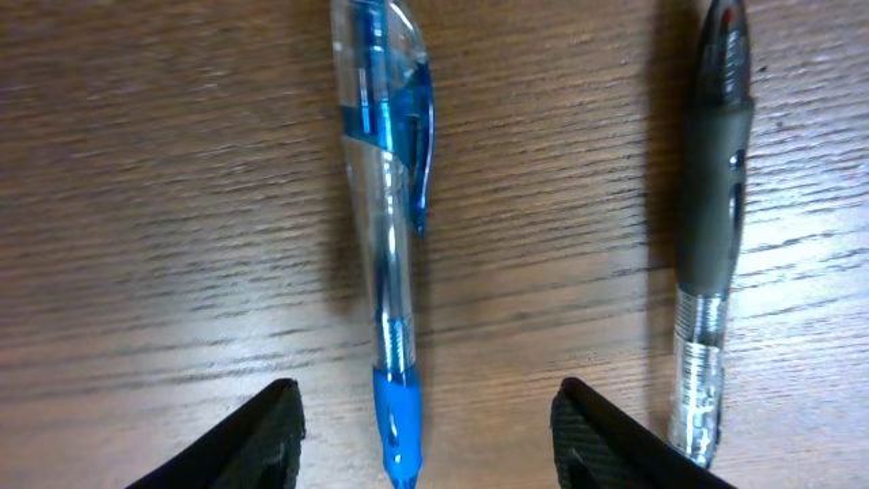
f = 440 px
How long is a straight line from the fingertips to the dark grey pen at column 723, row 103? The dark grey pen at column 723, row 103 is 7.9 cm away.
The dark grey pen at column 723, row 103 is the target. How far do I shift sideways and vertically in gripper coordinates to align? Move the gripper 5.0 cm to the right and 6.1 cm up.
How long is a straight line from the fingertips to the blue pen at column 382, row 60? The blue pen at column 382, row 60 is 6.9 cm away.
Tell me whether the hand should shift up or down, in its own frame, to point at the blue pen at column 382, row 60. In the end effector's frame, pointing straight at the blue pen at column 382, row 60 requires the gripper to move up.
